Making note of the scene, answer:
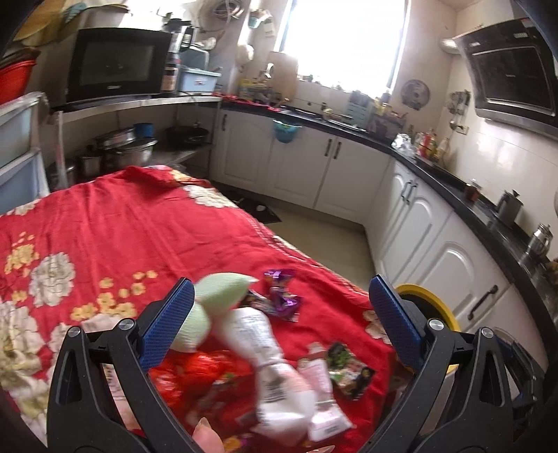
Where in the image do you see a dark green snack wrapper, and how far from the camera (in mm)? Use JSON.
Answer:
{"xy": [351, 375], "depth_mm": 204}

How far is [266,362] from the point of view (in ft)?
0.574

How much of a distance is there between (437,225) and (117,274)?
98.5 cm

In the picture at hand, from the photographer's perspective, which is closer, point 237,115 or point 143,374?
point 143,374

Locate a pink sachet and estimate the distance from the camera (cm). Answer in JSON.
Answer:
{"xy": [319, 376], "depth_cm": 19.3}

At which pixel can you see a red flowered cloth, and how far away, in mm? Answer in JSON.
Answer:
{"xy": [115, 223], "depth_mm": 337}

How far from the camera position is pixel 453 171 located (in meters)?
1.242

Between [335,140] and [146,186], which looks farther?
[335,140]

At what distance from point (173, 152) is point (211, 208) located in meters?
0.942

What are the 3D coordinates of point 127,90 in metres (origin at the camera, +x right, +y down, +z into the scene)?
(-0.524, -0.458, 0.500)

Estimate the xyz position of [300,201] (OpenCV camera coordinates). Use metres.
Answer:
(0.163, -0.159, 1.637)

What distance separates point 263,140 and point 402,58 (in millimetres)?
1578

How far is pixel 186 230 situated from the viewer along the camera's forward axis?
37.5 centimetres

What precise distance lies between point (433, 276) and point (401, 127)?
147.8 cm

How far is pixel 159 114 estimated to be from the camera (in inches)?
48.09

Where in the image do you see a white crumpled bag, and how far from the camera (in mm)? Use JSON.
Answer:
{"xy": [265, 352], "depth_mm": 185}

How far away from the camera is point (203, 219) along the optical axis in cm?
41.7

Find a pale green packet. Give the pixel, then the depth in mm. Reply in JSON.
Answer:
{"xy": [223, 289], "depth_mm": 228}

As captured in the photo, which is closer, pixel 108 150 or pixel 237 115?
pixel 108 150

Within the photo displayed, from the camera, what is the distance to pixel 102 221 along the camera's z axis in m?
0.327

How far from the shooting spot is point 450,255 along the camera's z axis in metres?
0.564

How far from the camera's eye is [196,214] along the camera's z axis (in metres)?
0.431
